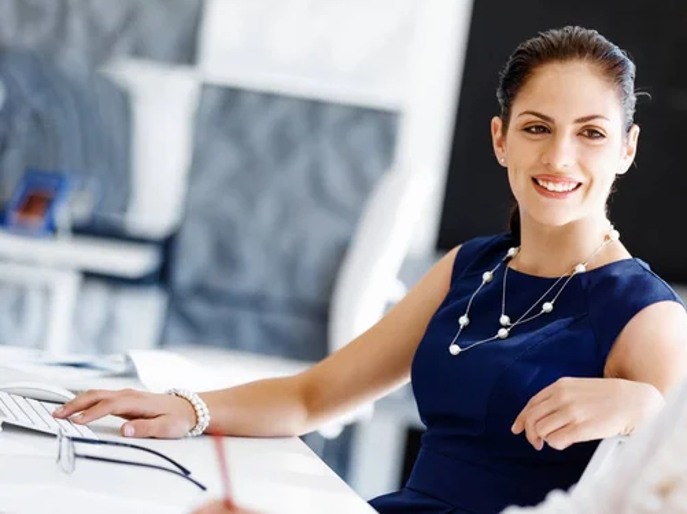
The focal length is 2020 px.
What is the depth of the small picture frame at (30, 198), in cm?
413.5
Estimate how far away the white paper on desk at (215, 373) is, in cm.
236.5
